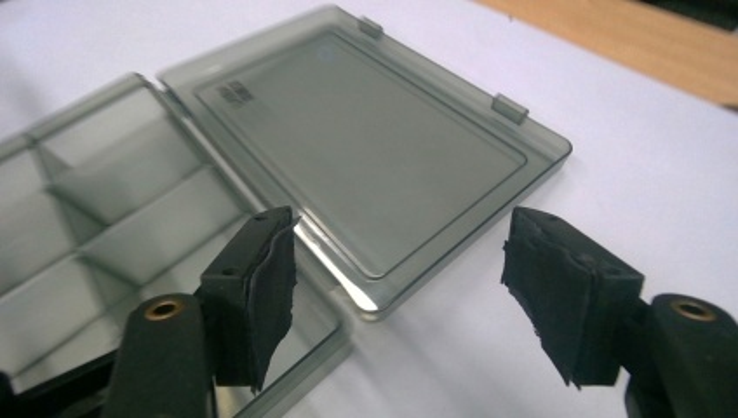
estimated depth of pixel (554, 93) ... 0.226 m
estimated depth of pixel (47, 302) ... 0.157 m
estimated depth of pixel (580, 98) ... 0.221 m
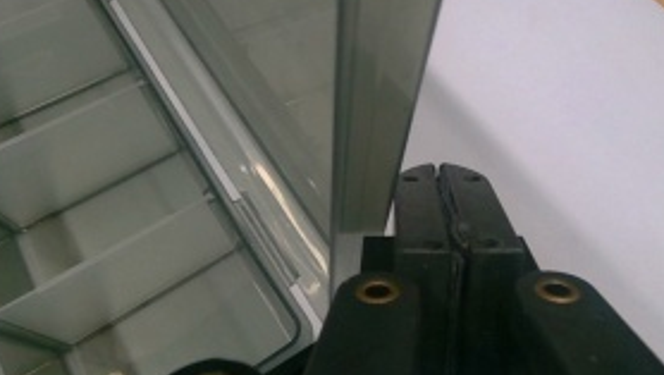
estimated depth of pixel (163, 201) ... 0.199 m
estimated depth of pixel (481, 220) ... 0.085 m
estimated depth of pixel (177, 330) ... 0.177 m
